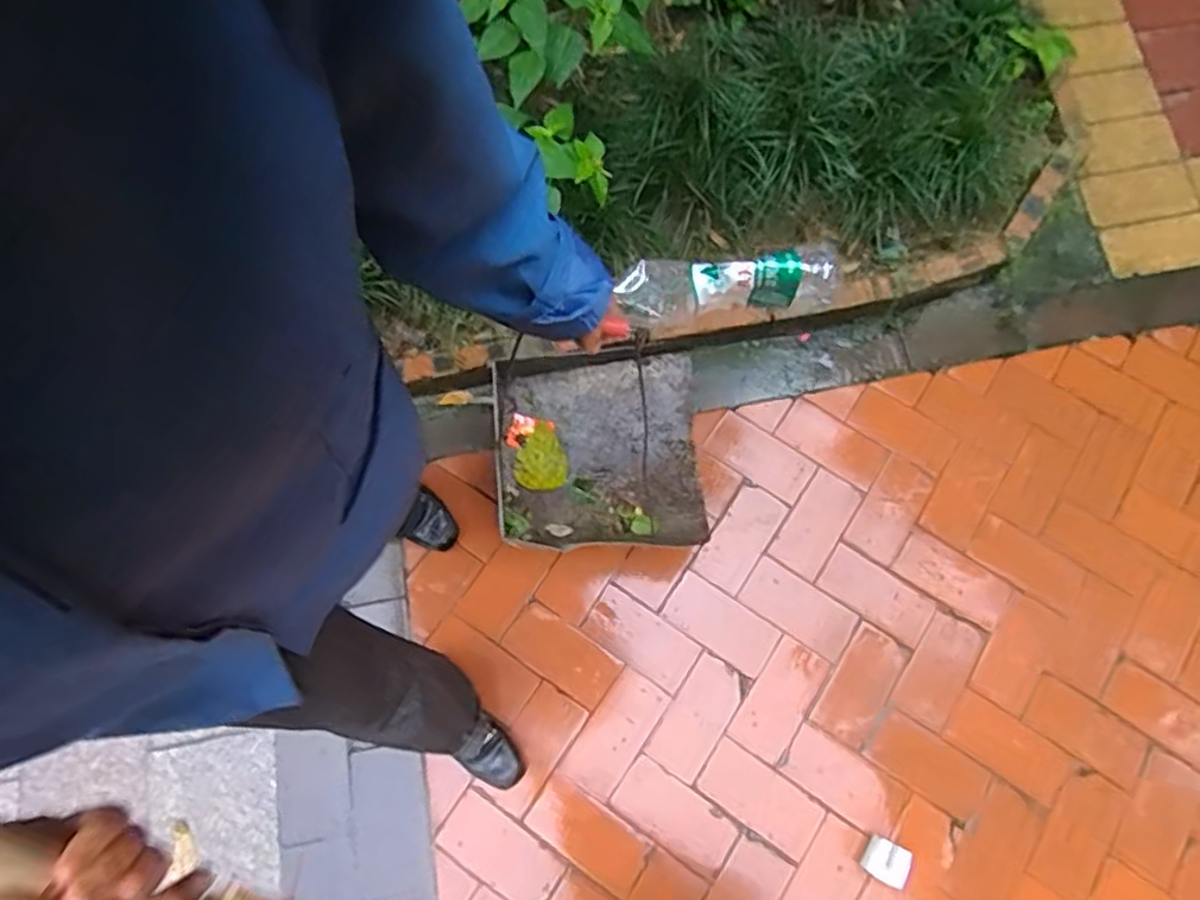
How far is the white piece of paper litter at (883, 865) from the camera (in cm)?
108.5
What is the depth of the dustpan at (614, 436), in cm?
116.7
